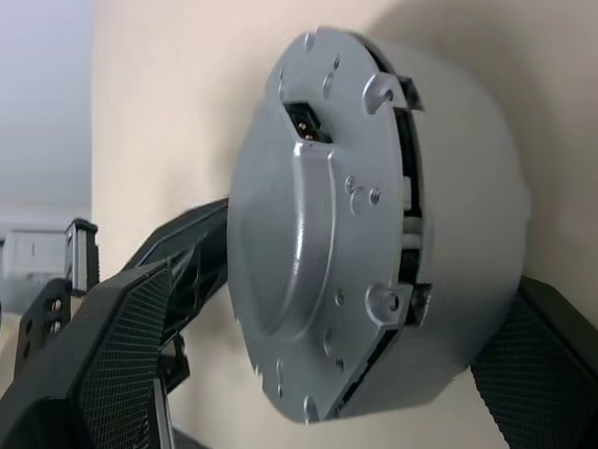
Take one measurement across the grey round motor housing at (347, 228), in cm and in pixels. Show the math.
Actual size ≈ 6.9 cm
Edges: (229, 215), (523, 249)
Apparent size = sqrt((523 - 229)^2 + (249 - 215)^2) = 296 px
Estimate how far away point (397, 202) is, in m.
0.064
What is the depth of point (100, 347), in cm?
6.2
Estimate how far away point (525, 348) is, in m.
0.070
